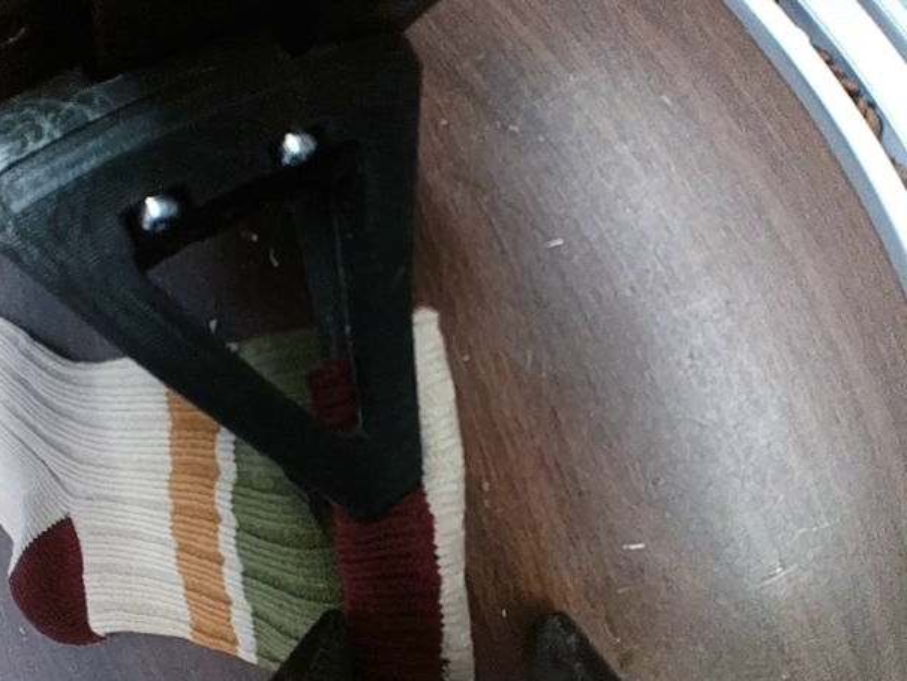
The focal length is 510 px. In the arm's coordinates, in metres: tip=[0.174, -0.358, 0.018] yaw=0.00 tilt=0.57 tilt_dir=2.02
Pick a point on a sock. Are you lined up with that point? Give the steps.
Sock: pixel (149, 524)
Going straight down, the gripper lands at: (445, 637)
Offset right in the picture ≈ -0.083 m
Offset up in the picture ≈ 0.014 m
Picture right, in the arm's axes = (cos(yaw), sin(yaw)) = (cos(0.00), sin(0.00)) = (1.000, 0.000)
Picture up, in the arm's axes = (-sin(yaw), cos(yaw)) = (0.000, 1.000)
Move = offset right × picture right + offset up × picture up = -0.083 × (1.000, 0.000) + 0.014 × (0.000, 1.000) = (-0.083, 0.014) m
New position = tip + move = (0.174, -0.358) + (-0.083, 0.014) = (0.091, -0.344) m
Length of the move = √((-0.083)² + 0.014²) = 0.084 m
Lined up (within 0.02 m)? 0.084 ≥ 0.02, so no
